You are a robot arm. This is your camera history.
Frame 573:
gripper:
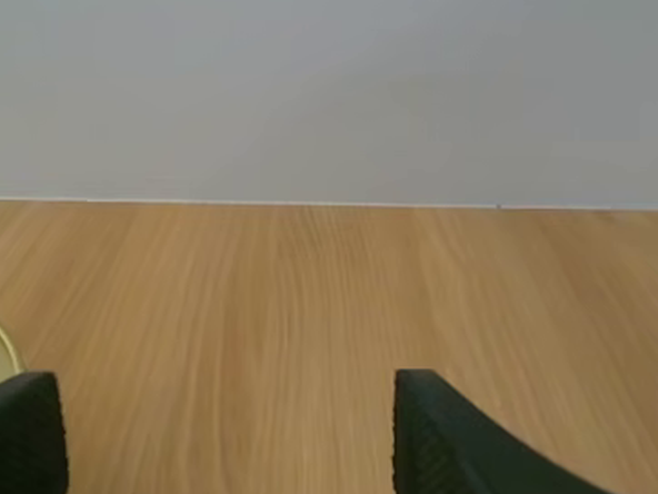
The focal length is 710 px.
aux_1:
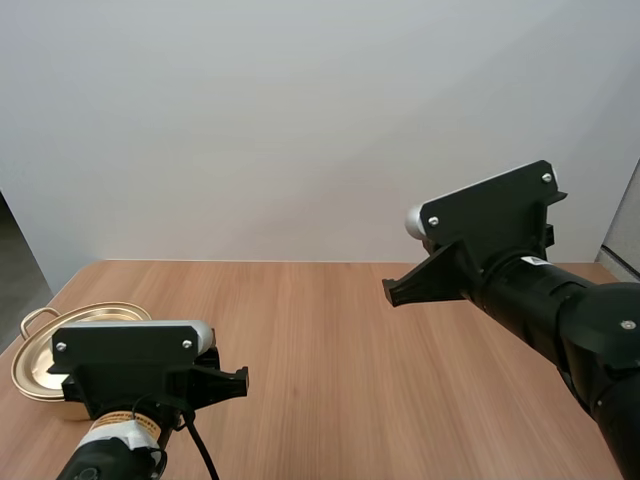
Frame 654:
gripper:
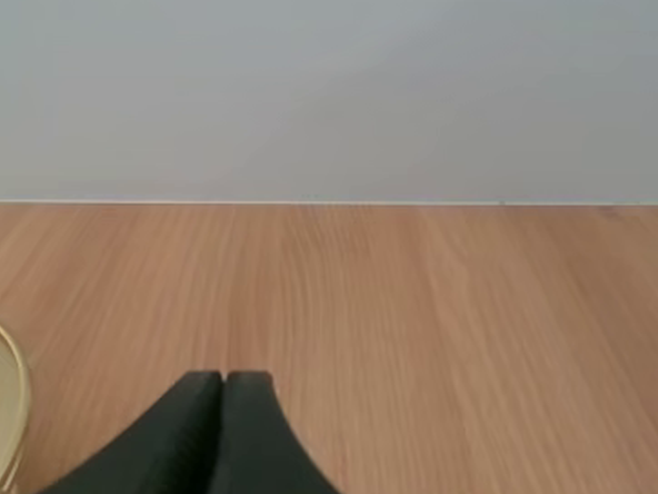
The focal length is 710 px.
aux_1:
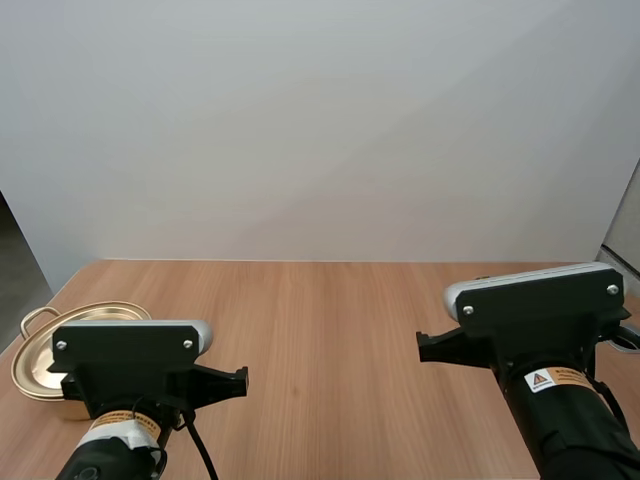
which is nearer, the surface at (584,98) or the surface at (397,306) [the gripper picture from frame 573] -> the surface at (397,306)
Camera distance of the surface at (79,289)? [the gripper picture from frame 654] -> approx. 40.7 centimeters
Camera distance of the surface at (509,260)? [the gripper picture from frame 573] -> approx. 44.3 centimeters
